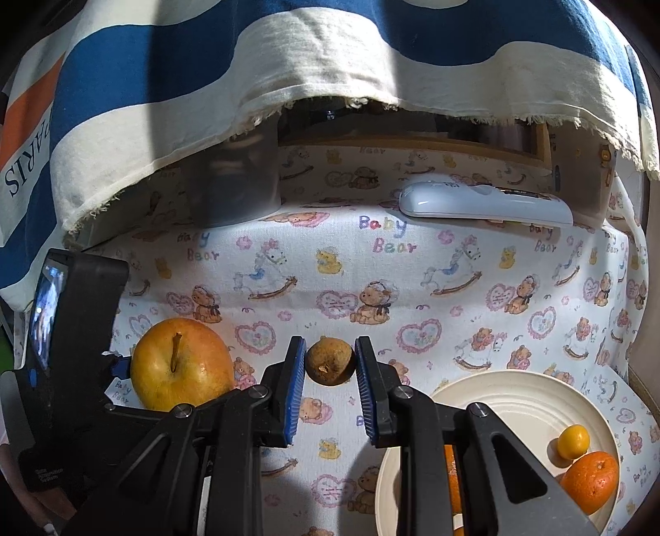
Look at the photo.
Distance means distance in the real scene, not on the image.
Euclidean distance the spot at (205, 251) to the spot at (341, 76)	14.0 centimetres
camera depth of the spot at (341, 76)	7.7 centimetres
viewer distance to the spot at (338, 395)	19.4 centimetres
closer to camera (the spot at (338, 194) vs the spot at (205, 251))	the spot at (205, 251)
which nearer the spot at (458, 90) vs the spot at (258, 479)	the spot at (258, 479)
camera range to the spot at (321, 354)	11.0 centimetres
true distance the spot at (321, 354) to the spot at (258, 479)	6.7 centimetres
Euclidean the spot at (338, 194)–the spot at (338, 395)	17.7 centimetres
